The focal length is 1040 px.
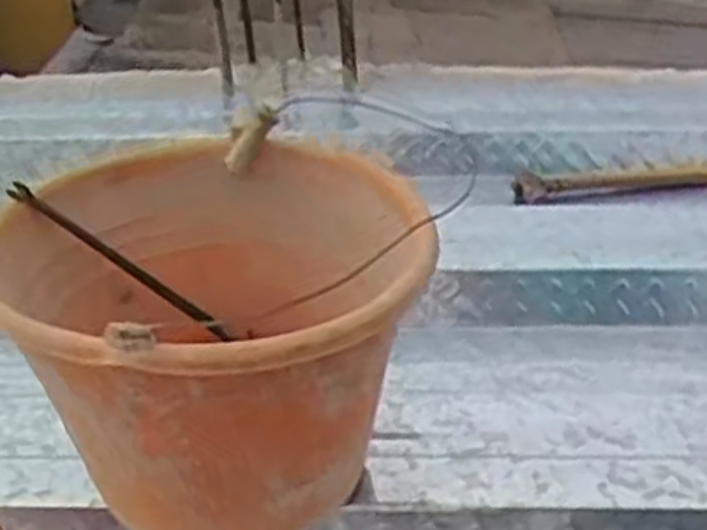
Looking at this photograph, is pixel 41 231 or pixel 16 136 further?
pixel 16 136

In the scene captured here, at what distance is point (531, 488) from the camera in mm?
722

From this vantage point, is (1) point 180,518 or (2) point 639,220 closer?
(1) point 180,518

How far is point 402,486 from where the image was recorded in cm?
72.9

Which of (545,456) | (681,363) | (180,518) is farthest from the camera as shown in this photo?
(681,363)

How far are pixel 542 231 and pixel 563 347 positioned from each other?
0.525 feet

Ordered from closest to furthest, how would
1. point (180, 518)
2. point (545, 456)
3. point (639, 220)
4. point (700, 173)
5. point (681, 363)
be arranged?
point (180, 518)
point (545, 456)
point (681, 363)
point (639, 220)
point (700, 173)

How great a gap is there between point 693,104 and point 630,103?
0.089 m

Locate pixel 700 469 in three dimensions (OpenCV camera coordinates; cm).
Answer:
(24.8, 14.6, 73.5)

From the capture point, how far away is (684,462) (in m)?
0.743

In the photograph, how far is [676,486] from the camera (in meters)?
0.720

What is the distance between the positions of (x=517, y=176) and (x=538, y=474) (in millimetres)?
585

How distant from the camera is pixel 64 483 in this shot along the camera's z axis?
0.749m

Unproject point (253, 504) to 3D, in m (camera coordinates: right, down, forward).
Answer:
(-0.064, 0.153, 0.655)

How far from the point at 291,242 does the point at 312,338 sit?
0.235m

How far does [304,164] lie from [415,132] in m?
0.574

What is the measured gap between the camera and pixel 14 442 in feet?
2.593

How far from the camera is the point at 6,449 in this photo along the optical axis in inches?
30.89

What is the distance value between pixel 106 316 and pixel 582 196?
0.660m

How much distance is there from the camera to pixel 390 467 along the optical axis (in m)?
0.745

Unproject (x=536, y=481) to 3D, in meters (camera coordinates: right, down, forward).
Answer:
(0.130, 0.153, 0.729)

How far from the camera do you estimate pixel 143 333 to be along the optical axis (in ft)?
1.759
